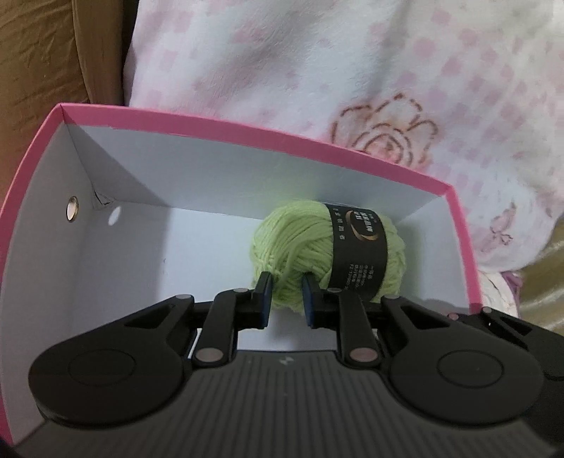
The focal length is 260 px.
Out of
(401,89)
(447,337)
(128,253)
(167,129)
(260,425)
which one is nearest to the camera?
(260,425)

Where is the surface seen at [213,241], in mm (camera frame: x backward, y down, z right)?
(-210, 20, -58)

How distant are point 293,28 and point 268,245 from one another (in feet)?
0.429

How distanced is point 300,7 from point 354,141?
0.096m

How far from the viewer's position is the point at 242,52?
0.128m

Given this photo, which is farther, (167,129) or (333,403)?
(167,129)

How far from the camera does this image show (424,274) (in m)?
0.200

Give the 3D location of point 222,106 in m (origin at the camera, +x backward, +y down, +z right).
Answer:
(-0.152, -0.070, -0.039)

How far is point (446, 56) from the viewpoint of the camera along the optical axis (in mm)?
129

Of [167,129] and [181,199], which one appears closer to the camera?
[167,129]

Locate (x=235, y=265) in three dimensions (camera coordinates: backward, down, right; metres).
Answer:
(-0.208, 0.039, -0.039)

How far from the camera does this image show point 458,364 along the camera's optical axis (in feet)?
0.158

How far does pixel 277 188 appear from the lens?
7.20 inches

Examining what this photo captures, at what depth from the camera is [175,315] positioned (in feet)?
0.257

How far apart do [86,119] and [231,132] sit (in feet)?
0.285

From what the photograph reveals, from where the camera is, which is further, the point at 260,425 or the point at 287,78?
the point at 287,78

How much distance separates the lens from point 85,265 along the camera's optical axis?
0.530 ft

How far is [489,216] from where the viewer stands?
22.5 centimetres

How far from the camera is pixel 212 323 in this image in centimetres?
7.6

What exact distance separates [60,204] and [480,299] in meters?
0.292

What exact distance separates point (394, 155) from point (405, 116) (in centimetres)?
3.2

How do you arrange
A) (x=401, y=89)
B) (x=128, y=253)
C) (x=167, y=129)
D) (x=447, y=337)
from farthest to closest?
(x=128, y=253) → (x=401, y=89) → (x=167, y=129) → (x=447, y=337)

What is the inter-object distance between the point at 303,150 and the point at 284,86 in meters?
0.044
